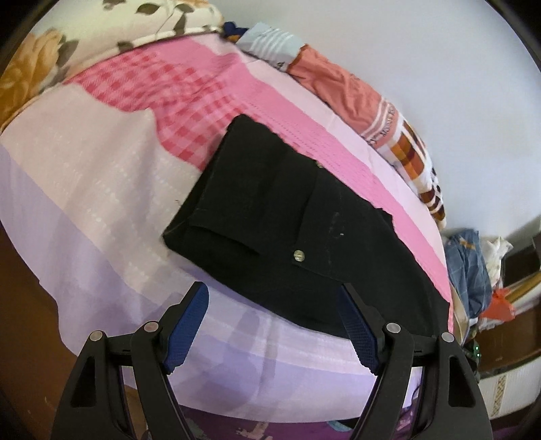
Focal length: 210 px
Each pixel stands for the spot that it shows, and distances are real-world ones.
How far is the point at (x=181, y=81) located from the point at (x=347, y=155)?
Answer:
~13.2 in
How far is the point at (x=277, y=212) located from the point at (x=315, y=369)?
Answer:
~6.1 in
How far is the point at (x=372, y=366) located from the point at (x=351, y=174)?
Answer:
~14.3 in
